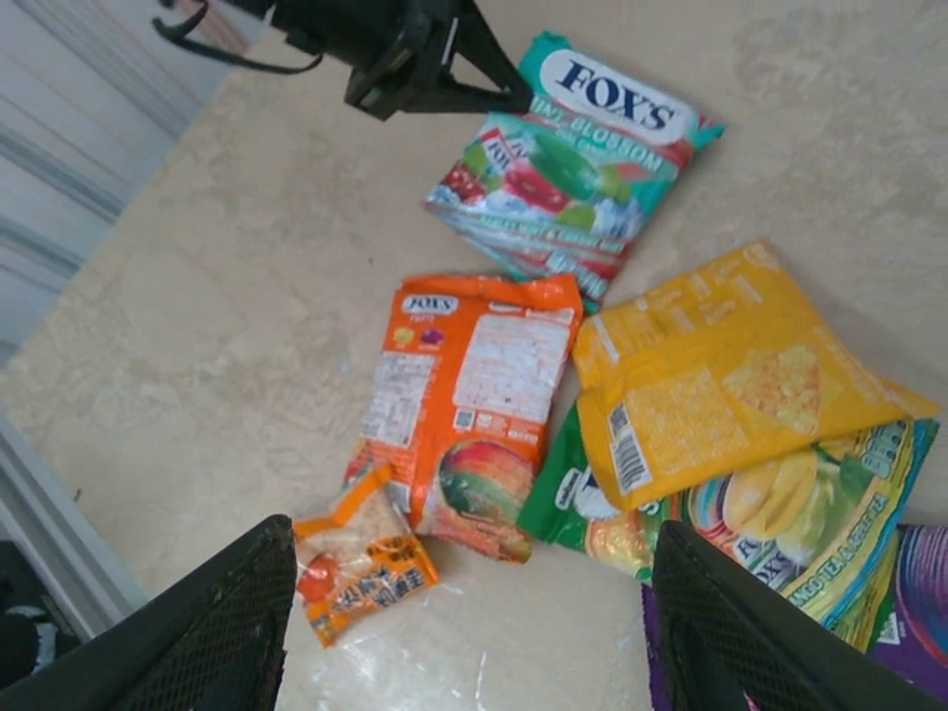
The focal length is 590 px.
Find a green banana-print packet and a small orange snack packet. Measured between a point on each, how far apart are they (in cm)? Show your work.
Green banana-print packet: at (785, 511), depth ≈ 25.8 cm
Small orange snack packet: at (357, 569), depth ≈ 34.0 cm
Gap across the image ≈ 21.4 cm
Depth gap = 34.0 − 25.8 = 8.2 cm
Distance = √(gap across the image² + depth gap²) = √(21.4² + 8.2²) = 22.9 cm
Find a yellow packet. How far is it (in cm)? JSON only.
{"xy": [711, 372], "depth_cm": 28.7}
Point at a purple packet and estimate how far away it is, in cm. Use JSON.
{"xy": [919, 594], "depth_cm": 24.3}
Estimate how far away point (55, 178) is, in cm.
57.8
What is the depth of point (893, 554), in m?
0.248
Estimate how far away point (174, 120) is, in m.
0.638
